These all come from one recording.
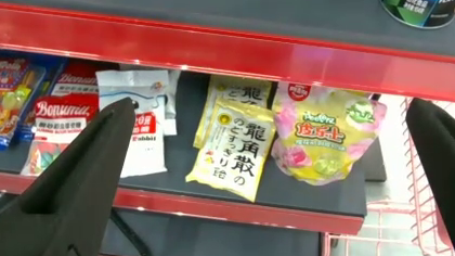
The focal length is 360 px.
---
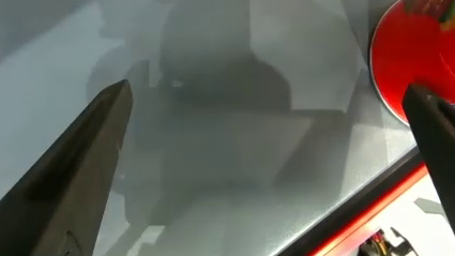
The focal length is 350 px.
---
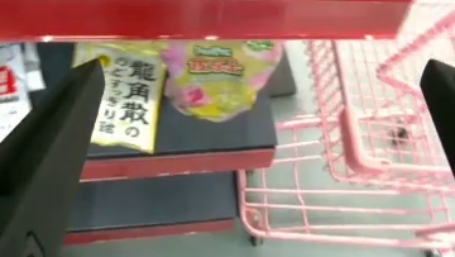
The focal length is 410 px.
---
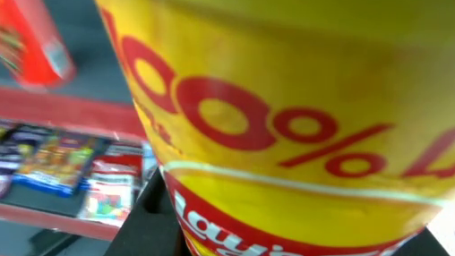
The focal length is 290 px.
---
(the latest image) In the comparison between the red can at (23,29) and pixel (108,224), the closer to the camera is the red can at (23,29).
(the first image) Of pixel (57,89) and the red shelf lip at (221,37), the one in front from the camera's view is the red shelf lip at (221,37).
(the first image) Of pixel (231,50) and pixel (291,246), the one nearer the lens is pixel (231,50).
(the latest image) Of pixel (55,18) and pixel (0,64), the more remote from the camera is pixel (55,18).
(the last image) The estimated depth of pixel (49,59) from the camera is 32.5cm.
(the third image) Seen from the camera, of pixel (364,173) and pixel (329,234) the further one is pixel (329,234).
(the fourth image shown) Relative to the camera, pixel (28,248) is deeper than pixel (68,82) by 66.3cm.
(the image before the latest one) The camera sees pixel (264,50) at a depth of 56.7cm.
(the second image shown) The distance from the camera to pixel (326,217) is 15.1cm.
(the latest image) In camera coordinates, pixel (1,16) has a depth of 27.7cm.
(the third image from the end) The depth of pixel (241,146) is 15.5cm.
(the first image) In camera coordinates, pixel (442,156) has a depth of 10.1cm.
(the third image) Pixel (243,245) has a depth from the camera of 113.7cm.
